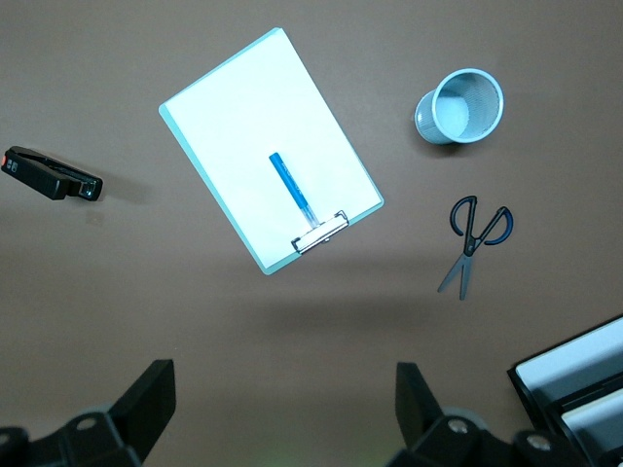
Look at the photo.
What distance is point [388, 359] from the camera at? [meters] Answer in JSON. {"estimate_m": 0.617}
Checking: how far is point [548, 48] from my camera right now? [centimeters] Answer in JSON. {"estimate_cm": 54.3}
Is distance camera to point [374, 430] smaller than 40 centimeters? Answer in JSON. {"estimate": false}
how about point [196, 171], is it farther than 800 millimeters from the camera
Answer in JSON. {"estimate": false}
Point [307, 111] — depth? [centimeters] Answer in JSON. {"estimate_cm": 56.7}
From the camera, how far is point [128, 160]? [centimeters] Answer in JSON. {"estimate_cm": 58.8}
